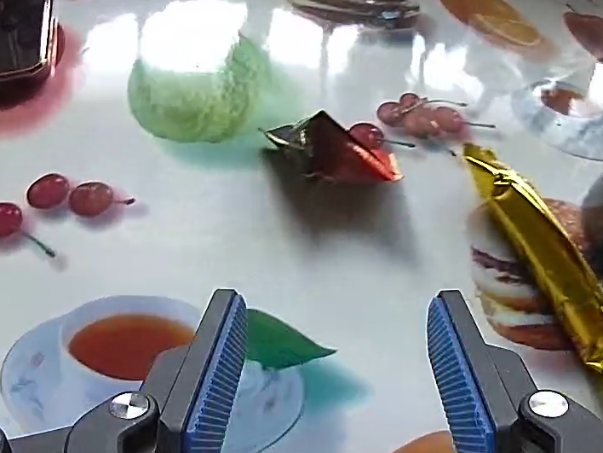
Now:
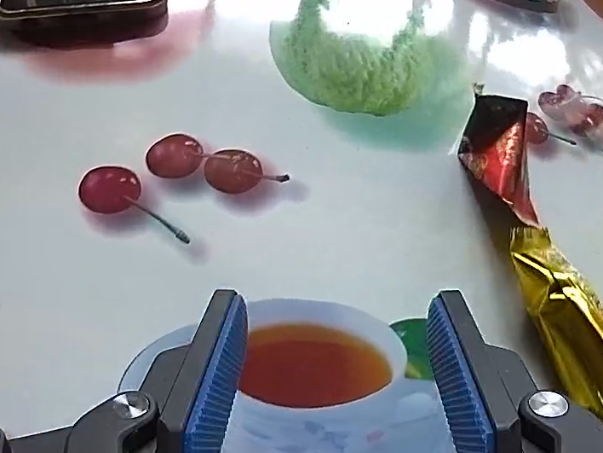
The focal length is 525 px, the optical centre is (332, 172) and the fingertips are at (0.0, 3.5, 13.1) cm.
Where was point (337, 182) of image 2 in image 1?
[174, 201]
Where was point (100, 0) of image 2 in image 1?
out of view
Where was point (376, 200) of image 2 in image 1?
[206, 214]
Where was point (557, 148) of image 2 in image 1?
[393, 152]
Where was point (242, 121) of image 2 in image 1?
[101, 158]
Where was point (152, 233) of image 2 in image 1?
[30, 252]
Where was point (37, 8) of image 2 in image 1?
out of view
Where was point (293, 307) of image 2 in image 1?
[130, 302]
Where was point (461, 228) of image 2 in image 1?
[282, 232]
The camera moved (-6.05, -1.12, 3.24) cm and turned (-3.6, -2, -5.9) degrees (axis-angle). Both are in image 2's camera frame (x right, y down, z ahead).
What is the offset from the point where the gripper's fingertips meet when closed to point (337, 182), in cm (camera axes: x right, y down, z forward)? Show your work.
In image 1: (174, 201)
Lens distortion: small
With the camera's turn undone = (174, 201) rotated by (3.6, 2, 5.9) degrees = (193, 153)
Shift in x = 193 - 337 = -144 px
Pixels from centre = 193 - 332 = -139 px
Depth = (focal length * move right - pixels from centre * move ahead) / shift = (525 * (-6.05) - (-139) * 3.24) / (-144) = (-3176.25 - (-450.36)) / (-144) = -2725.89 / (-144) = 18.9 cm
Right of the camera = (x - centre x) * depth / focal length = (337 - 332) * 18.9 / 525 = 0.2 cm
Down from the camera = (y - centre y) * depth / focal length = (182 - 172) * 18.9 / 525 = 0.4 cm
Offset = (right, down, depth) - fingertips = (0.2, 0.4, 18.9) - (0.0, 3.5, 13.1) = (0.2, -3.1, 5.8) cm
Between the fingers? no
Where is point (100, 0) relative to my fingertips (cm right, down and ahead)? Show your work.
In image 1: out of view, so can't triangulate
Estimated depth: about 18.7 cm
Right of the camera: about -9.3 cm
Down from the camera: about -6.9 cm
Offset = (right, down, depth) - fingertips = (-9.3, -6.9, 18.7) - (0.0, 3.5, 13.1) = (-9.3, -10.4, 5.6) cm
Between the fingers? no
